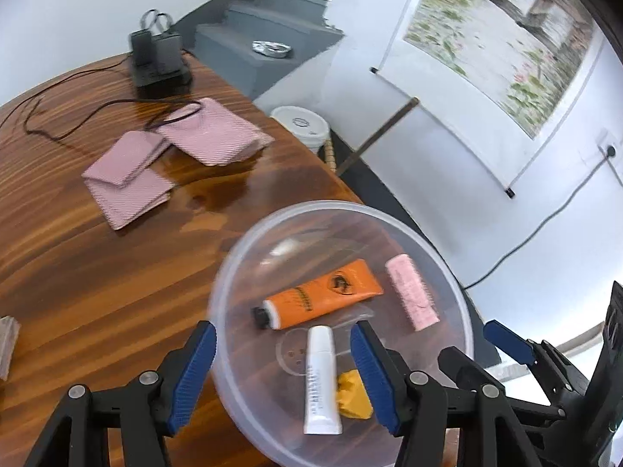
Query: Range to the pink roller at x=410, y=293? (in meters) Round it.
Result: 0.21
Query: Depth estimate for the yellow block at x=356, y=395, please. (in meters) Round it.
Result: 0.15
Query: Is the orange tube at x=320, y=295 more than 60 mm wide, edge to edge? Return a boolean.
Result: False
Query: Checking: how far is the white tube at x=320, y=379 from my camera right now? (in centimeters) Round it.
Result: 16
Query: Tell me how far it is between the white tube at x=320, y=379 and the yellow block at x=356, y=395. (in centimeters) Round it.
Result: 3
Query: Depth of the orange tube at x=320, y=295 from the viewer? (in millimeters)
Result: 191
